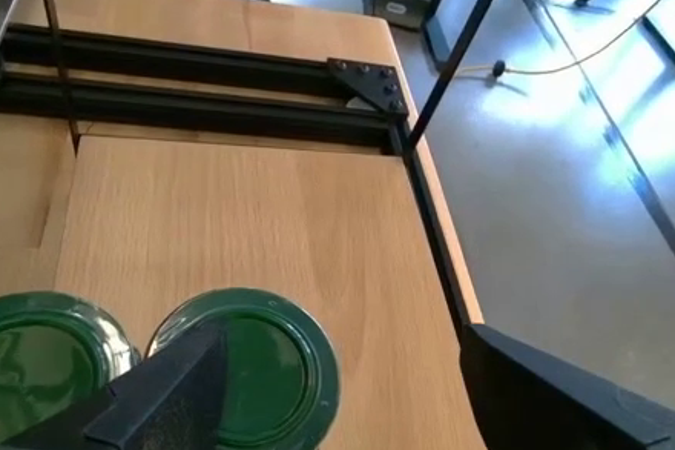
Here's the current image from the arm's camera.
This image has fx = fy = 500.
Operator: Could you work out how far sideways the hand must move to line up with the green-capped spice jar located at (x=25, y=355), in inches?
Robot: left 2.7 inches
